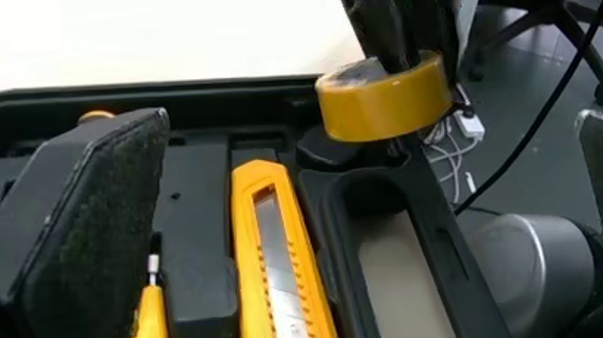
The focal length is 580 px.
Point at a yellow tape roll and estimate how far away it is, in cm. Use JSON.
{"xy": [369, 105], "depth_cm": 20.6}
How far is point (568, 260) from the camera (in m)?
0.37
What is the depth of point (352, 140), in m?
0.22
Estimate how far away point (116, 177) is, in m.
0.07
